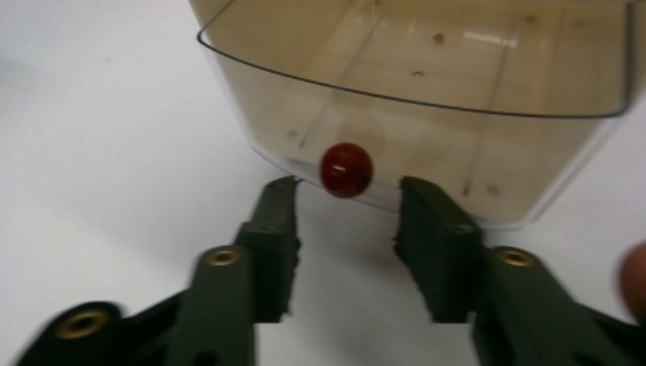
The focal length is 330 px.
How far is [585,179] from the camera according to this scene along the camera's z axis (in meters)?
0.151

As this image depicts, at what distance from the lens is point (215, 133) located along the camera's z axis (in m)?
0.204

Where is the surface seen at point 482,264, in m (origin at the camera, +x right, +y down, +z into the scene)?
(0.035, 0.018, 0.071)

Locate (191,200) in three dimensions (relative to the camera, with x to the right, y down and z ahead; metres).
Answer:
(-0.071, 0.010, 0.179)

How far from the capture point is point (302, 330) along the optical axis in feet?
0.442

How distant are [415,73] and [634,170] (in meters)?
0.117

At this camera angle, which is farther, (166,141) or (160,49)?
(160,49)

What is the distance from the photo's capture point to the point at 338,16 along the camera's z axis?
0.233m

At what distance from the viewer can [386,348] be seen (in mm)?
126

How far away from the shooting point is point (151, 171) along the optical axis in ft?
0.641

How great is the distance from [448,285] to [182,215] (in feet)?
0.472

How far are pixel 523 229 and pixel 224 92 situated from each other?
0.183 m

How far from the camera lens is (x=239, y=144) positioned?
19.6 cm

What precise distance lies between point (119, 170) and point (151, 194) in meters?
0.034

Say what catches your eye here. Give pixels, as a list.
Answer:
- clear brown drawer [425,84]

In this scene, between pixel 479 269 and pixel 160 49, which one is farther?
pixel 160 49

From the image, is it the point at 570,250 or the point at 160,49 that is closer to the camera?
the point at 570,250

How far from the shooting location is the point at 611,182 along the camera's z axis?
0.149m
